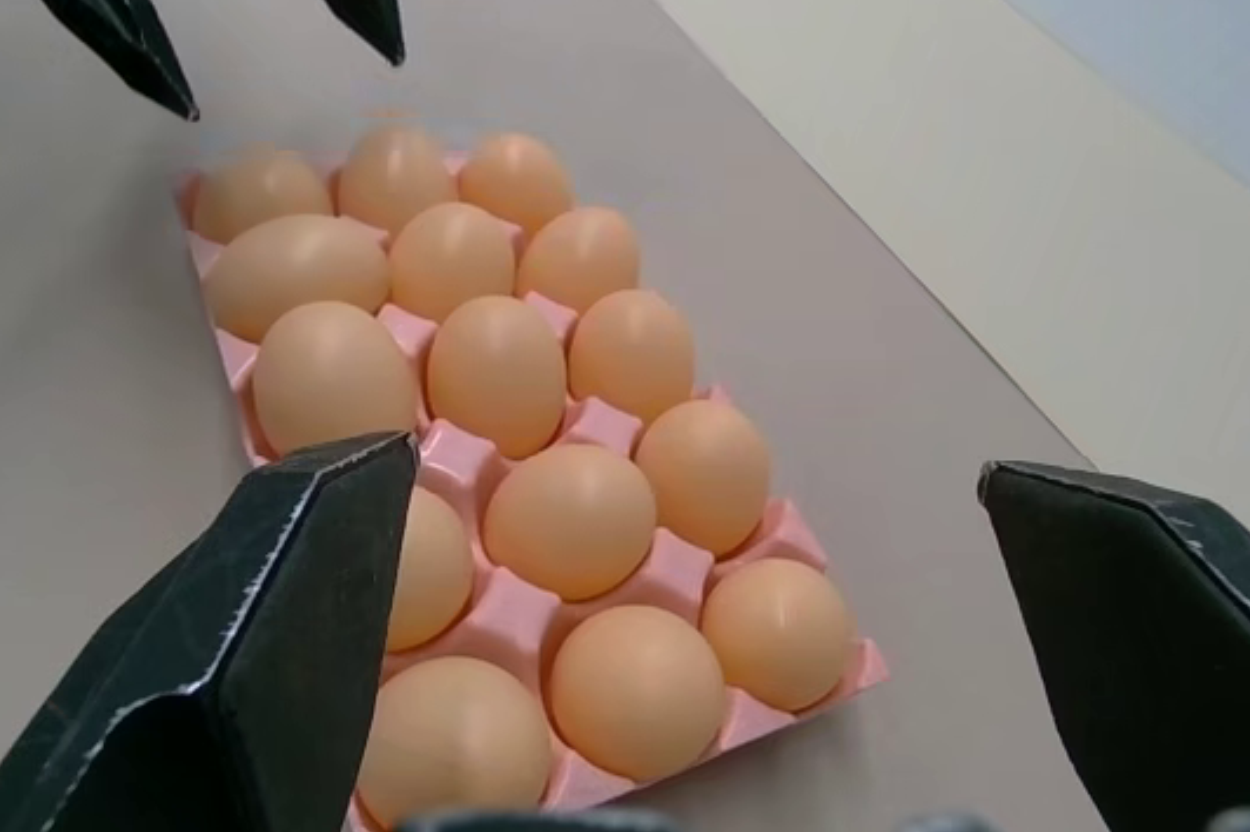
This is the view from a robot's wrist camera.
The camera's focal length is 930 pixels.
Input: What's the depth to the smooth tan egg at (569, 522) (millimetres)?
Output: around 226 millimetres
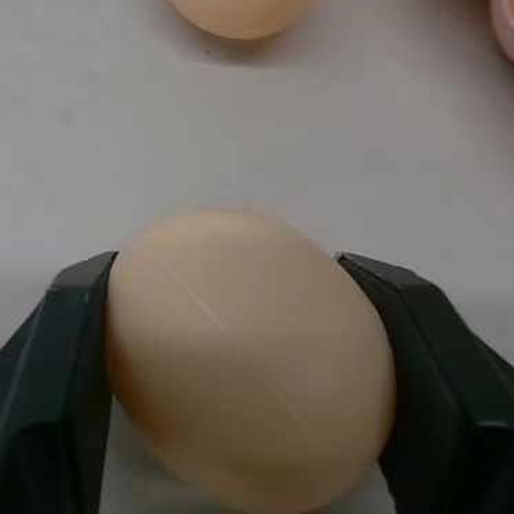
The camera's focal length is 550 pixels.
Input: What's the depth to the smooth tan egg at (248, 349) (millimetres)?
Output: around 71 millimetres
